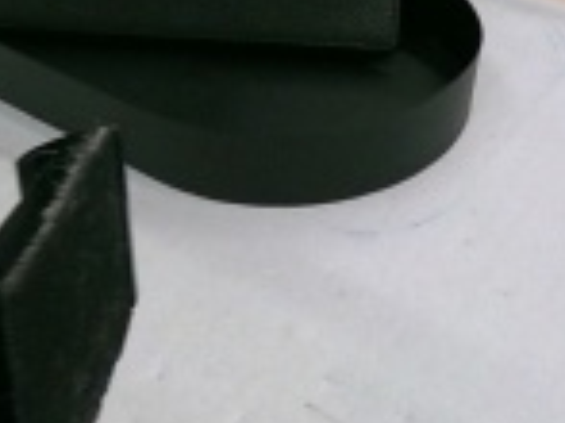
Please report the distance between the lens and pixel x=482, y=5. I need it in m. Somewhere near 0.401 m.
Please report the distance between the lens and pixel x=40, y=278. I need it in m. Somewhere near 0.084 m.
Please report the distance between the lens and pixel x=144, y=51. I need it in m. Somewhere near 0.368 m.
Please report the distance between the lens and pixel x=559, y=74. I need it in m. Somewhere near 0.351 m.
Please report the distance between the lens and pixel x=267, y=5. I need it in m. Somewhere near 0.351 m.
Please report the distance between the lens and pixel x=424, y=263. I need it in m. Somewhere near 0.264 m.
